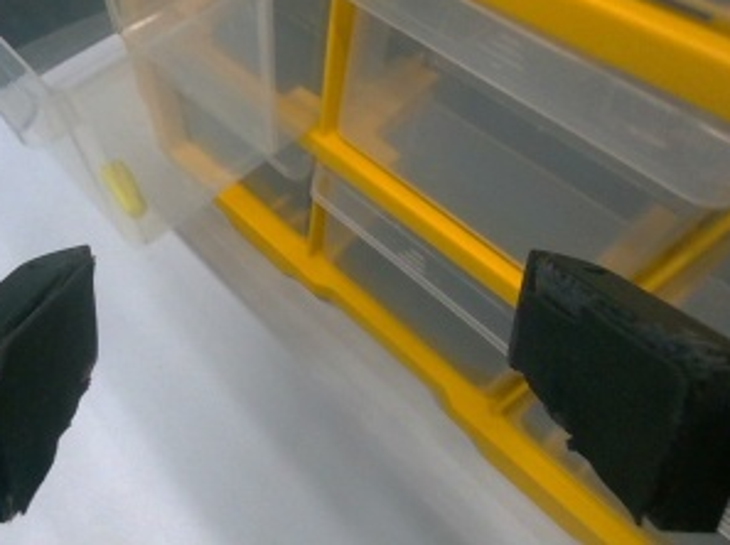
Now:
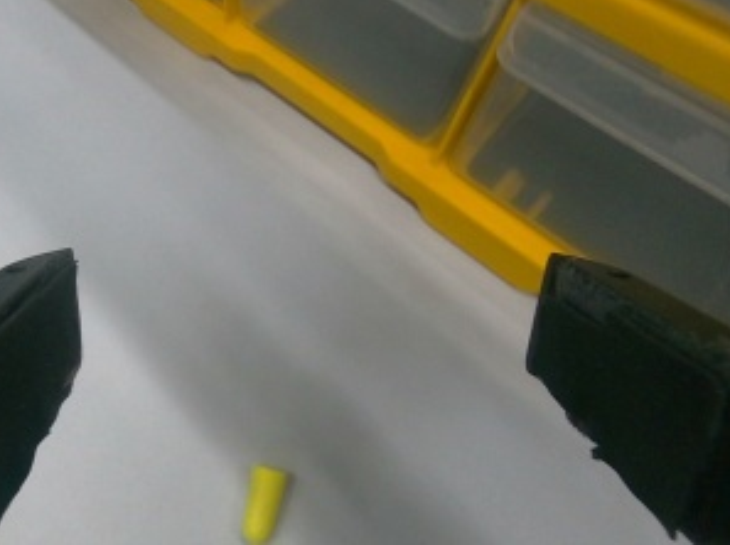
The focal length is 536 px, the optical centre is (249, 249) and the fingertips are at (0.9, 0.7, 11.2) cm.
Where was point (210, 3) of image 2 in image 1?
[296, 235]
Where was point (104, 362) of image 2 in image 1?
out of view
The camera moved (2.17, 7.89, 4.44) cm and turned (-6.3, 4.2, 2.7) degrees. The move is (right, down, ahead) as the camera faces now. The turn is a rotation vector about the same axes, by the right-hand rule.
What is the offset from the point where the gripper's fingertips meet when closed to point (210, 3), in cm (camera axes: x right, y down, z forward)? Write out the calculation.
Match in image 1: (296, 235)
Lens distortion: small
Corrected for the turn = (296, 235) rotated by (6.3, -4.2, -2.7) degrees = (255, 174)
Parallax in y = 174 - 3 = 171 px
Pixels from centre = 174 - 249 = -75 px
Depth = (focal length * move down - pixels from centre * move ahead) / parallax = (536 * 7.89 - (-75) * 4.44) / 171 = (4229.04 - (-333)) / 171 = 4562.04 / 171 = 26.7 cm
Right of the camera: about -2.0 cm
Down from the camera: about -12.4 cm
From the fingertips = (right, down, depth) - fingertips = (-2.0, -12.4, 26.7) - (0.9, 0.7, 11.2) = (-2.9, -13.1, 15.5) cm
Between the fingers? no
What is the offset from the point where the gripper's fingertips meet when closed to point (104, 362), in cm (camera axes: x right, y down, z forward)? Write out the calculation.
Match in image 1: out of view, so can't triangulate
Depth: about 21.0 cm
Right of the camera = (x - centre x) * depth / focal length = (104 - 249) * 21.0 / 536 = -5.7 cm
Down from the camera = (y - centre y) * depth / focal length = (362 - 249) * 21.0 / 536 = 4.4 cm
From the fingertips = (right, down, depth) - fingertips = (-5.7, 4.4, 21.0) - (0.9, 0.7, 11.2) = (-6.6, 3.7, 9.8) cm
Between the fingers? no
